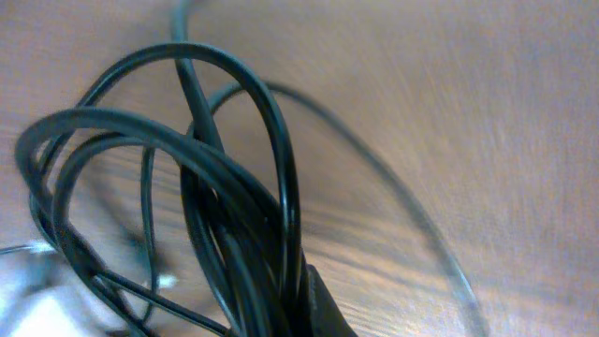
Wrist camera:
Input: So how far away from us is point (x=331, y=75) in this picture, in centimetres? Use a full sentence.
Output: From the viewpoint of this photo, point (x=331, y=75) is 19.5 centimetres away.
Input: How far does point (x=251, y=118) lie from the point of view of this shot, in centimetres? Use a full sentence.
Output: The camera depth at point (x=251, y=118) is 19.5 centimetres.
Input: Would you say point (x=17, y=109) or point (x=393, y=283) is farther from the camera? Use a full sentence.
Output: Between point (x=17, y=109) and point (x=393, y=283), the one lying at greater depth is point (x=17, y=109).
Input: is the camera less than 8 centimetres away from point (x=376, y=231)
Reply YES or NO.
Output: NO.
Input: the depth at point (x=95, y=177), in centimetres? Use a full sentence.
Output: Measured from the camera, point (x=95, y=177) is 20.0 centimetres away.
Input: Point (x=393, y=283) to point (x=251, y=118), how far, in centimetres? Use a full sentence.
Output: The direct distance between point (x=393, y=283) and point (x=251, y=118) works out to 12.7 centimetres.
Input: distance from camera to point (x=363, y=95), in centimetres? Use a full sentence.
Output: Relative to the camera, point (x=363, y=95) sits at a depth of 18.8 centimetres.
